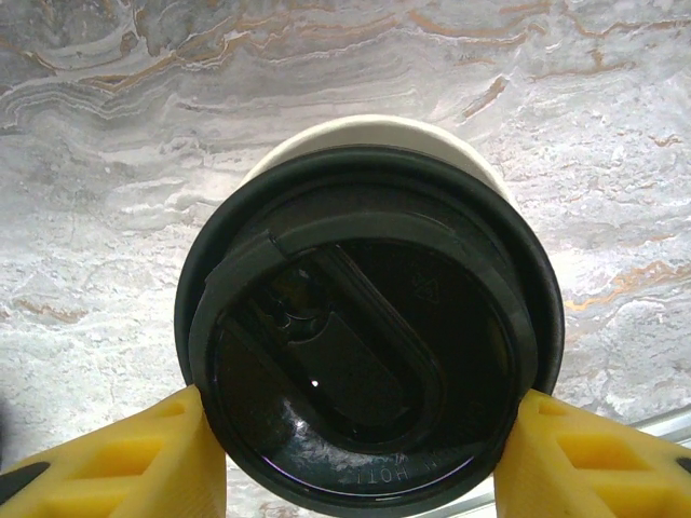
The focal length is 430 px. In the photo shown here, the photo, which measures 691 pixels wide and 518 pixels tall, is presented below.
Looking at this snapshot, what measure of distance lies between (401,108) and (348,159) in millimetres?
122

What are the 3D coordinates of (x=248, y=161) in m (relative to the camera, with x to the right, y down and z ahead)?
(-0.047, -0.046, 0.197)

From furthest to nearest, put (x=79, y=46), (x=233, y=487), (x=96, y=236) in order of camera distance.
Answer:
(x=233, y=487), (x=96, y=236), (x=79, y=46)

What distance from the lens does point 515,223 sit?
8.9 centimetres

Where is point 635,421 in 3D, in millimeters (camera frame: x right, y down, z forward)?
(161, 92, 238)

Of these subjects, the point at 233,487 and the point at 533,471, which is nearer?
the point at 533,471

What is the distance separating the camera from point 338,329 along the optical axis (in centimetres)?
8.3

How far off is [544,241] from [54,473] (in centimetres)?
20.8

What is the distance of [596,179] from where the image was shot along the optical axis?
0.203 m

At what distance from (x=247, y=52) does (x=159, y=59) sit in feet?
0.129

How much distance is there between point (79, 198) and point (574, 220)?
240 millimetres

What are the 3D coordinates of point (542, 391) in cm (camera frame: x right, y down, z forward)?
(4.4, 3.0, 9.6)

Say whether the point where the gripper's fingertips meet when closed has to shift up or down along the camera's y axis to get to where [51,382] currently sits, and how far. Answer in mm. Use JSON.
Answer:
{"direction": "down", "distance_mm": 30}

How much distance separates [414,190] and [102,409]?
22.5 centimetres

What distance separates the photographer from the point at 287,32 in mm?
184

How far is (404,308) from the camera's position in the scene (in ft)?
0.269

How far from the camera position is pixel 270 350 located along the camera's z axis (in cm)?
8.4

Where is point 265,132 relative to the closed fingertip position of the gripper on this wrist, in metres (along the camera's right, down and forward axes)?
(-0.041, -0.093, 0.101)

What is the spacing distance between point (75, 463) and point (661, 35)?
10.10 inches

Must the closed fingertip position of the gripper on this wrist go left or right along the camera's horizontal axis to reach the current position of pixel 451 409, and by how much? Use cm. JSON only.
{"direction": "right", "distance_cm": 2.0}

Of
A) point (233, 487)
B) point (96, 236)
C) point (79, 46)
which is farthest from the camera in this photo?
point (233, 487)

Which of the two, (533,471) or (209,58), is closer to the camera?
(533,471)

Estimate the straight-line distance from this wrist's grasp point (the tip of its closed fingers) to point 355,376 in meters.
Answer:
0.013

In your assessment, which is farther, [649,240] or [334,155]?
[649,240]

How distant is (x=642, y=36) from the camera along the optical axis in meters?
0.188

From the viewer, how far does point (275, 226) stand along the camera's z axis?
0.259 feet

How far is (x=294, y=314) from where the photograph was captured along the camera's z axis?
83mm
